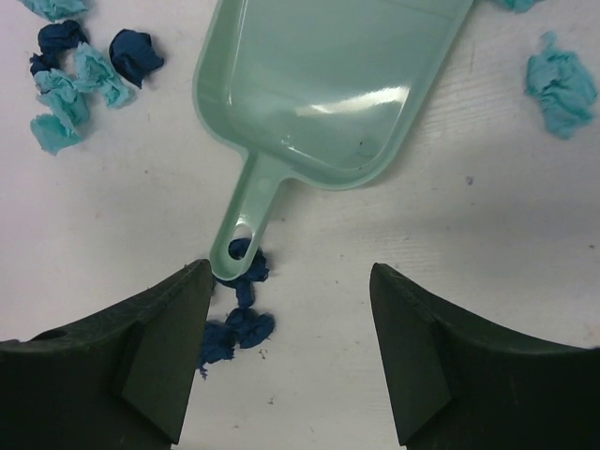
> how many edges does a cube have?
a cube has twelve edges.
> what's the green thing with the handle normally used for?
collecting swept-up dirt
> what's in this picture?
a pale green dustpan lies on a whitish surface with crumpled teal and navy scraps around it, and two black gripper fingers reach in from the bottom.
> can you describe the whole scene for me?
the view looks down on a whitish surface where a light green dustpan sits near the top, its handle pointing toward the lower left. crumpled bits of teal and dark blue material are scattered around, some of them by the handle. two black gripper fingers come in from the lower corners.
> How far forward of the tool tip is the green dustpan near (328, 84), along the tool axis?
13.3 cm.
